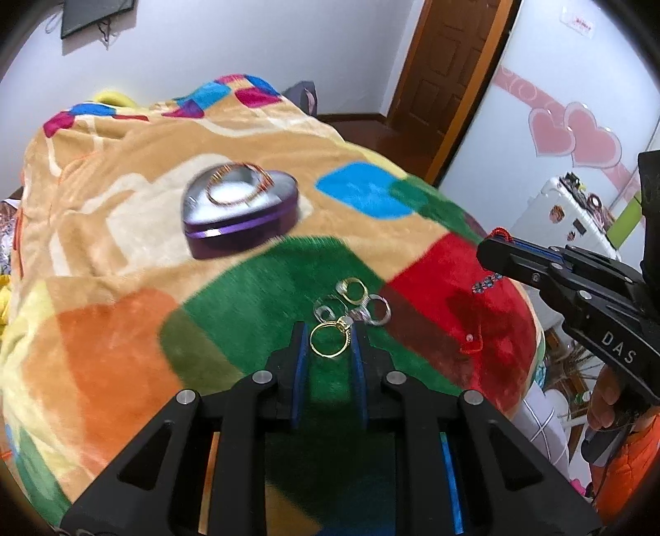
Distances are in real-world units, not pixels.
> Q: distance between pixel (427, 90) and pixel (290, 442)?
A string stretched from pixel (427, 90) to pixel (290, 442) would measure 208.5 centimetres.
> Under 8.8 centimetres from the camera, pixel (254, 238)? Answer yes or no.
no
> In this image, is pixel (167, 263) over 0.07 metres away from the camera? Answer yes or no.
yes
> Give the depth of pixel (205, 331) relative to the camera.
The range from the camera to pixel (205, 331) is 14.1 centimetres.
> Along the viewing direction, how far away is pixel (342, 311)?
The estimated depth of pixel (342, 311) from the camera is 16.5 centimetres.
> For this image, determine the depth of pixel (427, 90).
From the viewpoint of this photo, pixel (427, 90) is 145.6 centimetres away.
